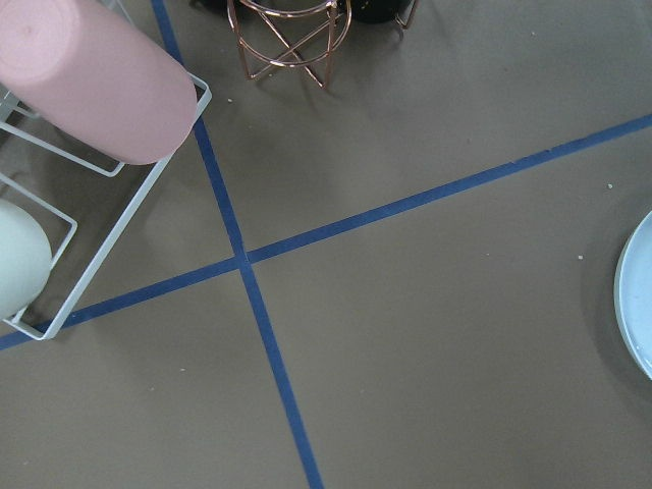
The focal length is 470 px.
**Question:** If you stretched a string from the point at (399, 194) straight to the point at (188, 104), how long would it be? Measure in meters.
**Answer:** 0.169

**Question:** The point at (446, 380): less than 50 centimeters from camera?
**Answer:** yes

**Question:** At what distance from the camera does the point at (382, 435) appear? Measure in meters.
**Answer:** 0.334

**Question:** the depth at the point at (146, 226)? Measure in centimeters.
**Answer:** 33.1

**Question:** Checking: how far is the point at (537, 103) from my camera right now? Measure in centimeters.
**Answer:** 37.4

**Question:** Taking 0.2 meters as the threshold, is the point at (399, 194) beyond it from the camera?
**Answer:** yes

